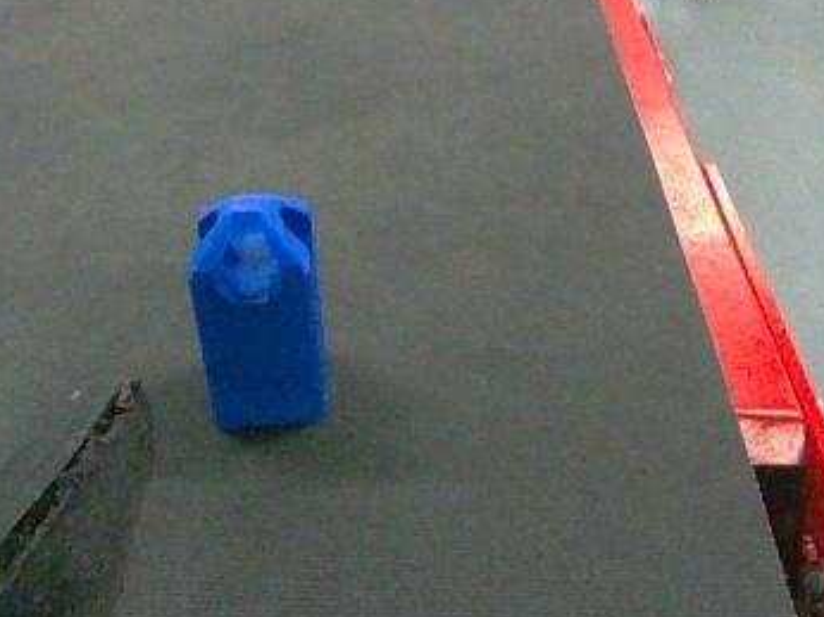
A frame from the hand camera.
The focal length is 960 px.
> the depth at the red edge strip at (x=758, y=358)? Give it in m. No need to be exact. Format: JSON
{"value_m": 0.45}
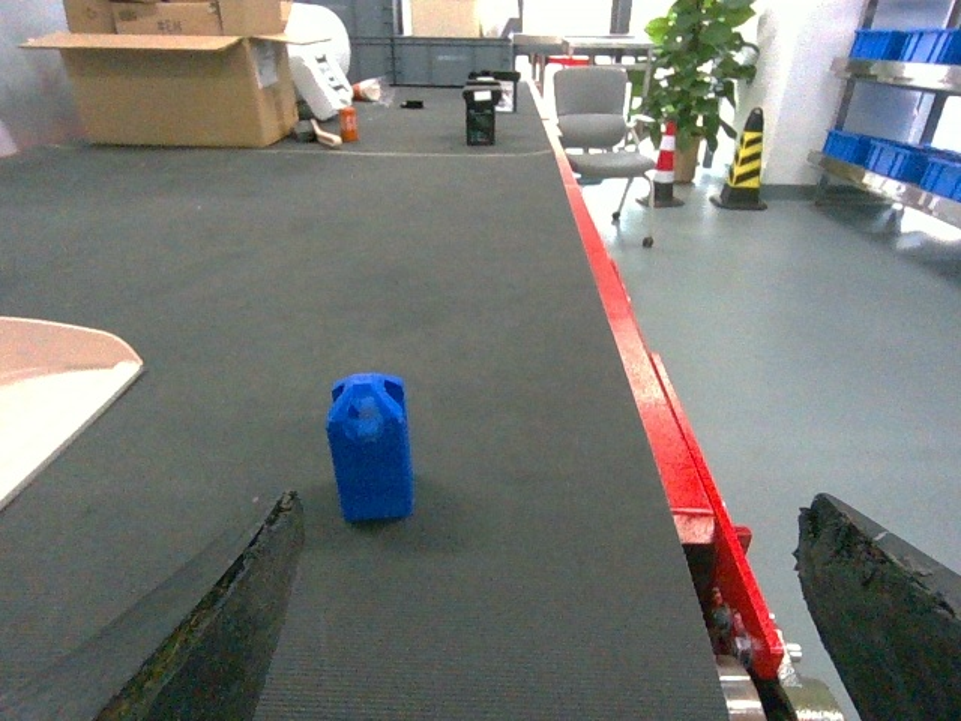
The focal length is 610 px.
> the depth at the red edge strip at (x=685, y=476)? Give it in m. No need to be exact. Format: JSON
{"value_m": 0.45}
